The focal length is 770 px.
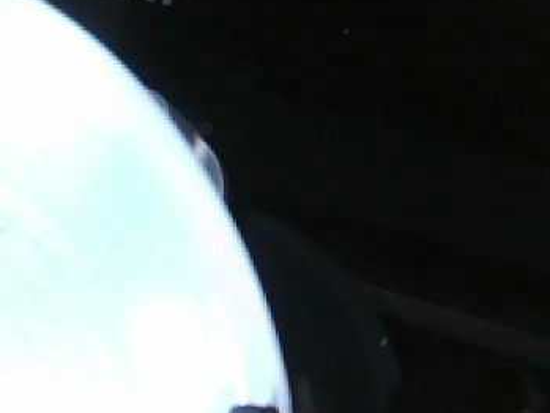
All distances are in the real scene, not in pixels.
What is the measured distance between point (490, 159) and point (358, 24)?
5.5cm

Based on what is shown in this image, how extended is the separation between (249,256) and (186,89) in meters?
0.06

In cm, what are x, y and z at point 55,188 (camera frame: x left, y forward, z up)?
(4.2, 14.8, 0.3)

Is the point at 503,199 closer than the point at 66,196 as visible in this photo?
No

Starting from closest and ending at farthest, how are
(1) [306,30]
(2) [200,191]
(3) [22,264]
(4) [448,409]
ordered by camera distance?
(2) [200,191], (3) [22,264], (4) [448,409], (1) [306,30]

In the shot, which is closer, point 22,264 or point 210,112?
point 22,264

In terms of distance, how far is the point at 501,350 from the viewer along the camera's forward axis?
0.20 meters

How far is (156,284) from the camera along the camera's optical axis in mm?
139

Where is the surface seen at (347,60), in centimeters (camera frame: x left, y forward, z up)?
(-2.1, 22.4, 4.1)

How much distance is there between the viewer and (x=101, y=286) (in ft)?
0.48

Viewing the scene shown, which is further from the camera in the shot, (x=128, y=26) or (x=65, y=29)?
(x=128, y=26)

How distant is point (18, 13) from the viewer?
135 mm

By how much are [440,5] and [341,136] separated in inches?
1.79

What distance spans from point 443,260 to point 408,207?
0.02 metres

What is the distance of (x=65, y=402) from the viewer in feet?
0.50

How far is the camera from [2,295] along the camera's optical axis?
156mm

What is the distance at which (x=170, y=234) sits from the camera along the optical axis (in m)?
0.14

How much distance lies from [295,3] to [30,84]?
4.36 inches

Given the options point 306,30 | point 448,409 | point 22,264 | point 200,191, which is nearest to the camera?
point 200,191

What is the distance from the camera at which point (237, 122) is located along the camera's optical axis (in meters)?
0.23

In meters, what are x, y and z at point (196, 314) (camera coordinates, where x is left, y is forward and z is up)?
(0.014, 0.135, -0.019)

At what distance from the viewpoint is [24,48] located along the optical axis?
13.8 cm

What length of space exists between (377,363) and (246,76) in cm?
9.1
